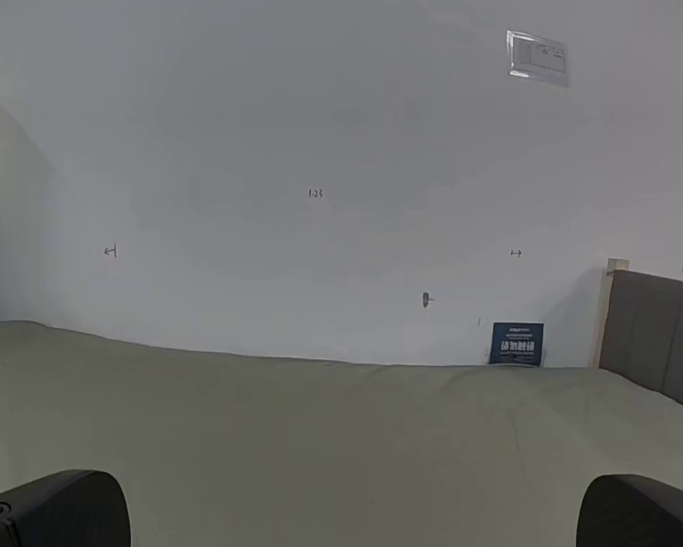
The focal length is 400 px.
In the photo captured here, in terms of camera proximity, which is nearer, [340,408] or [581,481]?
[581,481]

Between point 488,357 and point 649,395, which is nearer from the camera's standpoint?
point 649,395

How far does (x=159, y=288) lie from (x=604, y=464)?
3.901ft

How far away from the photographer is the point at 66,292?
44.81 inches

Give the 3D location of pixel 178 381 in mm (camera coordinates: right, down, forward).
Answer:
(-374, 244, 856)

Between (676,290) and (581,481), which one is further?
(676,290)

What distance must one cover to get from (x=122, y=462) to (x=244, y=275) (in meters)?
0.688

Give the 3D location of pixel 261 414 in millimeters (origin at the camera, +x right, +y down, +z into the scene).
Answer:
(-154, 268, 732)

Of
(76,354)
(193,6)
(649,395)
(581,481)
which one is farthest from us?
(193,6)

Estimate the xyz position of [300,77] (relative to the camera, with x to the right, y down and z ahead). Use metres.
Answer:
(-0.121, -0.561, 1.075)

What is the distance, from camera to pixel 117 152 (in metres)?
1.093

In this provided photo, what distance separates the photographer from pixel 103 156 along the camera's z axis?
1093 millimetres

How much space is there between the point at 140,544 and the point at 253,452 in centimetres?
25.6

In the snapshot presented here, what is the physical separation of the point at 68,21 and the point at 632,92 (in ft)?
6.505

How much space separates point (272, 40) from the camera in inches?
41.69

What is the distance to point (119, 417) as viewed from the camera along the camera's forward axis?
25.27 inches

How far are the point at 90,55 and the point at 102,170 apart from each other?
412 millimetres

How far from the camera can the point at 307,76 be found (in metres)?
1.074

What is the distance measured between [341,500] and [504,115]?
43.21 inches

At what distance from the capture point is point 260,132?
1.092m

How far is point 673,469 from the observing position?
1.526ft

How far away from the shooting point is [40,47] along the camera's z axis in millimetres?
1037

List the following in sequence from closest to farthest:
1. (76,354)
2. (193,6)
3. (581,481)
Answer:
(581,481) < (76,354) < (193,6)
